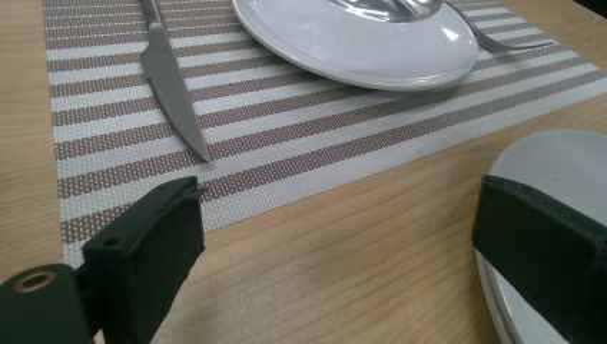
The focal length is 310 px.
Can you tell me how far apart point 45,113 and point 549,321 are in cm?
21.8

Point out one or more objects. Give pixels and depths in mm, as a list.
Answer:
- knife (168, 76): 184 mm
- stacked plates (566, 165): 180 mm

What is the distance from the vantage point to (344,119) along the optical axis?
0.637ft

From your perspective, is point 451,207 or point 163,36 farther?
point 163,36

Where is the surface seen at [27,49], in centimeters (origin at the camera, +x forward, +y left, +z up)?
(18.3, 16.4, 7.2)

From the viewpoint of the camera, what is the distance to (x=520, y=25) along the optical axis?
1.122ft

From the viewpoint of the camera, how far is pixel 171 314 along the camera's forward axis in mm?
113

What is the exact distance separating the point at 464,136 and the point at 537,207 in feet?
0.475

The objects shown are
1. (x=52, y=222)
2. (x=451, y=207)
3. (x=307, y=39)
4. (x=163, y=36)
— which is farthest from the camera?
(x=307, y=39)

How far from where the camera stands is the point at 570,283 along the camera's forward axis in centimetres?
6.7

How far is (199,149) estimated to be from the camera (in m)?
0.154

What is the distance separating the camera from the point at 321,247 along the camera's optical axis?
0.140 metres

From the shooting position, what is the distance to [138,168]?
0.148m

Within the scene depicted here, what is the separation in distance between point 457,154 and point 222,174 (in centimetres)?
14.3

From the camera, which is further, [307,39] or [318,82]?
[307,39]

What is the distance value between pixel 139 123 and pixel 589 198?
25.5 cm

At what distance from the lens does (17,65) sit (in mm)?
174

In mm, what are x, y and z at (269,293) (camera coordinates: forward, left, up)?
(124, 13, -49)
